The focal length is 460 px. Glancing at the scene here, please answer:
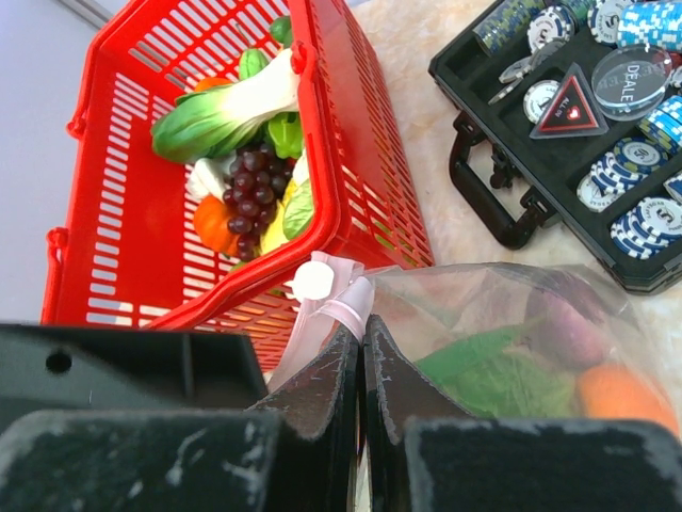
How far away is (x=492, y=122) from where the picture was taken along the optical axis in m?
0.433

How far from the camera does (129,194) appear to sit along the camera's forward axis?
1.750ft

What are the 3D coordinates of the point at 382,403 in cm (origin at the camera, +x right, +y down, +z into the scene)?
(0.7, 2.6, 8.0)

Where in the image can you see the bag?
[520,340]

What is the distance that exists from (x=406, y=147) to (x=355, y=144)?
0.234m

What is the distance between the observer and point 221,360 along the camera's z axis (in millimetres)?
178

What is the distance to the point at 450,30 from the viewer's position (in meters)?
0.577

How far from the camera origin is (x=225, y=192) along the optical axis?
1.788 feet

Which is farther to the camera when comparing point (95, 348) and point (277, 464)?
point (95, 348)

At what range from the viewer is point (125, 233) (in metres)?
0.507

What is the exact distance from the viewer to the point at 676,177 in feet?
1.034

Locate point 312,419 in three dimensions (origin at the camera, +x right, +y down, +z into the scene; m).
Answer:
(-0.004, 0.025, 0.072)

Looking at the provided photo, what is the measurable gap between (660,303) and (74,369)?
1.284 feet

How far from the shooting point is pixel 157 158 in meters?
0.586

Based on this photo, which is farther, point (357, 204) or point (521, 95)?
point (521, 95)

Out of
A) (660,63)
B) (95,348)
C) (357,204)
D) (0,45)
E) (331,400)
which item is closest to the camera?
(331,400)

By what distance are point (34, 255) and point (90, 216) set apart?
379 millimetres

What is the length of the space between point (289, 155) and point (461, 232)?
20.5cm
